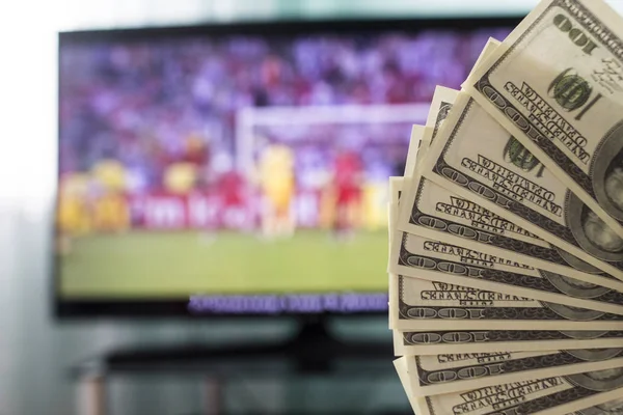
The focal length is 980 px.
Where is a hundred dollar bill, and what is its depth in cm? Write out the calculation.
Pixel: (414, 148)
Edges: (407, 175), (420, 126)
Size in pixels = √((420 − 407)² + (175 − 126)²) = 51 px
Actual size ≈ 2.2 cm
Distance = focal length × actual size / size in pixels = 980 × 2.2 / 51 = 42.3 cm
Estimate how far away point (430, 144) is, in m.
0.411
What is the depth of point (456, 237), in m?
0.415
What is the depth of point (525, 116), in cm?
41.1
